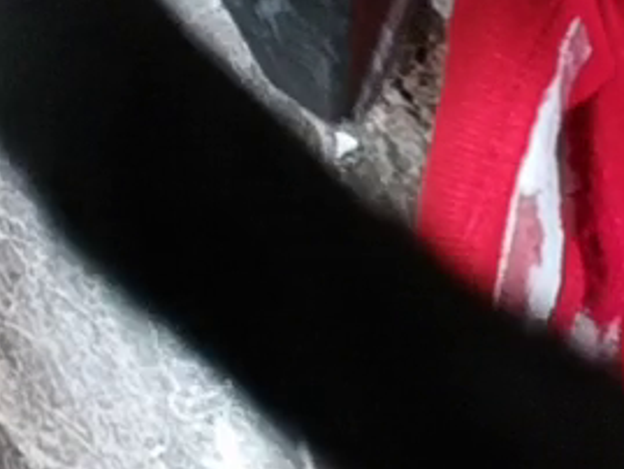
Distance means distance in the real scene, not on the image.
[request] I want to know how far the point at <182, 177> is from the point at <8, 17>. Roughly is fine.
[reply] The estimated distance from the point at <8, 17> to the point at <182, 177> is 5 cm.
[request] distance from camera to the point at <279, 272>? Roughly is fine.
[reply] The point at <279, 272> lies at roughly 13 cm from the camera.
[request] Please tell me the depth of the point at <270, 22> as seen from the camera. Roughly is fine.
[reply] Looking through the camera, the point at <270, 22> is about 9 cm away.
